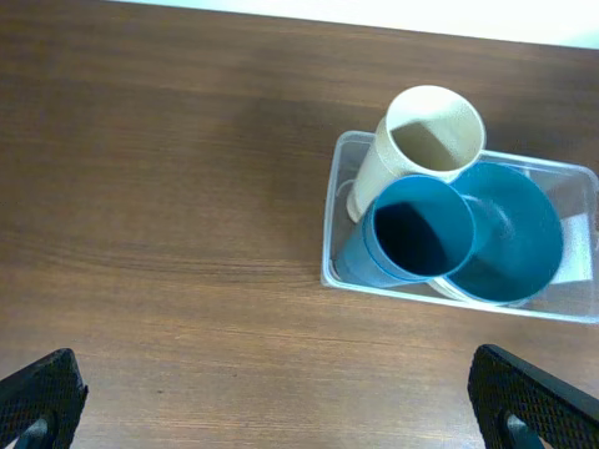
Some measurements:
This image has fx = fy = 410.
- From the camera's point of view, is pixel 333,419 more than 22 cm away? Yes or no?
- yes
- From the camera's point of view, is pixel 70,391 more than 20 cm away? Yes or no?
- no
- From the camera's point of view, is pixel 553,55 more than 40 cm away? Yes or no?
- yes
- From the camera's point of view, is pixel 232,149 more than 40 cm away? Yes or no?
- yes
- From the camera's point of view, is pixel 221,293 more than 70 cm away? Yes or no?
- no
